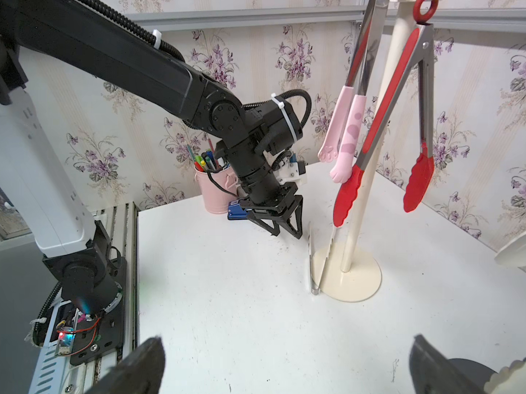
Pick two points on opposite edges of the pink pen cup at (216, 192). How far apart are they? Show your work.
Actual size ≈ 10.5 cm
Endpoints: (215, 172), (219, 213)
Size in pixels = √((219 − 215)² + (213 − 172)²) = 41 px
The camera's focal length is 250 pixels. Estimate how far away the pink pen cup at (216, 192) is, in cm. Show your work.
Depth = focal length × actual size ÷ size in pixels = 250 × 10.5 ÷ 41 = 64.0 cm
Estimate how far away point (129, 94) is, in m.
0.568
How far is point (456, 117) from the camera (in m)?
0.577
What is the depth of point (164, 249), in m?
0.553
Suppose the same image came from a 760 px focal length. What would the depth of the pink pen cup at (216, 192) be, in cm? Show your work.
Depth = focal length × actual size ÷ size in pixels = 760 × 10.5 ÷ 41 = 194.6 cm
